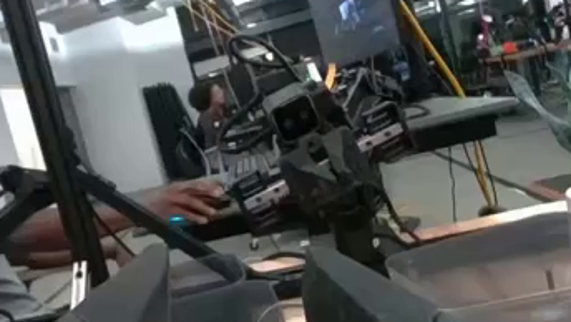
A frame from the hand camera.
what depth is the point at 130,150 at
5.26 m.
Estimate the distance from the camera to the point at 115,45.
5.21 m.
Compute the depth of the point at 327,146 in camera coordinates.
Looks like 0.54 m.
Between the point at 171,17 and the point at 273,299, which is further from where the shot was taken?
The point at 171,17 sits farther back.
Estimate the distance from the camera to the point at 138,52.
About 5.24 m from the camera.
